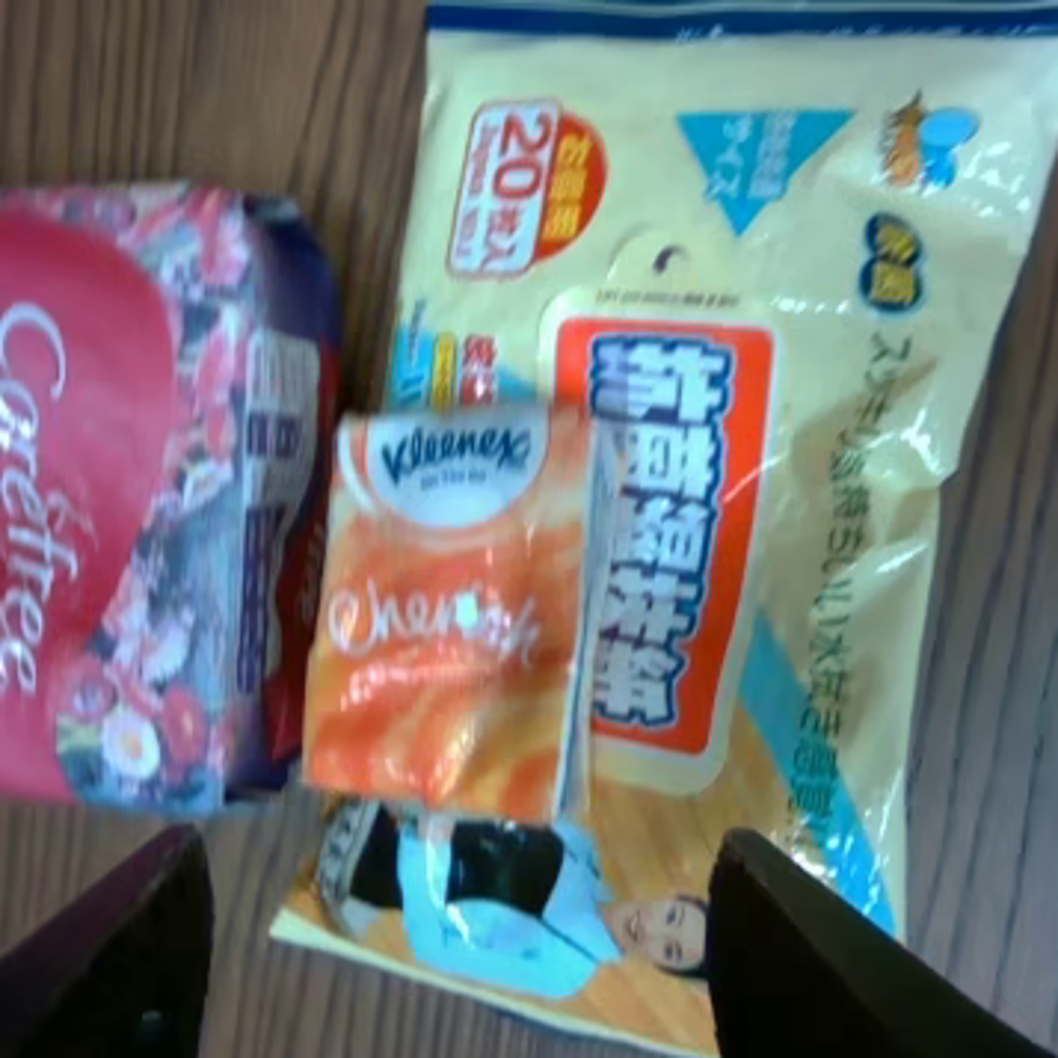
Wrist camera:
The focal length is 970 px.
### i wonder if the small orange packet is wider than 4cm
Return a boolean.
true

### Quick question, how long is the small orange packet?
7.6cm

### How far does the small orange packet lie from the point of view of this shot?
18.4cm

